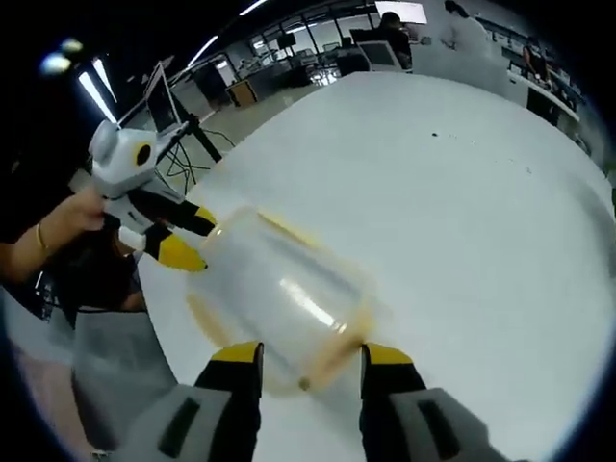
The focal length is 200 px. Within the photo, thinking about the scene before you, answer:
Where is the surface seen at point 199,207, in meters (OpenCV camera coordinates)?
(-0.138, -0.049, 0.225)

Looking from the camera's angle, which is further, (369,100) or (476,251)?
(369,100)

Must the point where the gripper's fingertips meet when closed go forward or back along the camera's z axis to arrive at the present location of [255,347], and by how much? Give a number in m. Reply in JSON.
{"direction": "back", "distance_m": 0.030}

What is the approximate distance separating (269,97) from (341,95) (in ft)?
13.25

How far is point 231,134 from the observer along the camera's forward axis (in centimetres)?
271.9

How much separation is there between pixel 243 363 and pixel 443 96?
0.71m

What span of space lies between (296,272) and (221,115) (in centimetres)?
546.5

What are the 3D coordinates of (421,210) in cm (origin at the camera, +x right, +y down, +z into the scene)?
(13.7, -4.5, 21.9)

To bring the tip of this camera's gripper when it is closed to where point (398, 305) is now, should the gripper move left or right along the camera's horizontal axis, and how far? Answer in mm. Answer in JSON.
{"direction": "right", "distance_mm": 75}

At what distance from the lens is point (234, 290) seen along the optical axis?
0.822 ft

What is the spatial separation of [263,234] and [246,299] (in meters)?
0.10

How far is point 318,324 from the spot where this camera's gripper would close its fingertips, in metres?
0.07

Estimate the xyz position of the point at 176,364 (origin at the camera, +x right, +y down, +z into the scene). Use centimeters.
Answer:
(-19.9, 17.6, 21.6)

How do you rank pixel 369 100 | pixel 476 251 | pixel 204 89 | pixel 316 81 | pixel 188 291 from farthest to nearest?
pixel 204 89 > pixel 316 81 > pixel 369 100 > pixel 188 291 > pixel 476 251

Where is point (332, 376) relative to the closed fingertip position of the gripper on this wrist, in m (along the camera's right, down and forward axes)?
(0.010, 0.067, 0.033)

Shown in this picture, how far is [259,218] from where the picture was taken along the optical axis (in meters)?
0.30

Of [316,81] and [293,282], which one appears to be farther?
[316,81]

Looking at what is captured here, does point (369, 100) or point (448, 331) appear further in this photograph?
point (369, 100)

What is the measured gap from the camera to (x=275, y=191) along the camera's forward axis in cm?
32.7

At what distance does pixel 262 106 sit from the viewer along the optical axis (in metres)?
3.12

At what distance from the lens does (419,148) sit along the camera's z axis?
276 millimetres

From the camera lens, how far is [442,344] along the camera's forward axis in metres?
0.14

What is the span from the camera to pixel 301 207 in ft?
0.94

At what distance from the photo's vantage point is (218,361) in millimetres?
76

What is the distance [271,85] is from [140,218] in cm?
479.0

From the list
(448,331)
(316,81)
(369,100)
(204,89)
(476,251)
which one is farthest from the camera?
(204,89)

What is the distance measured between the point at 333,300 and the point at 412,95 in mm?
593
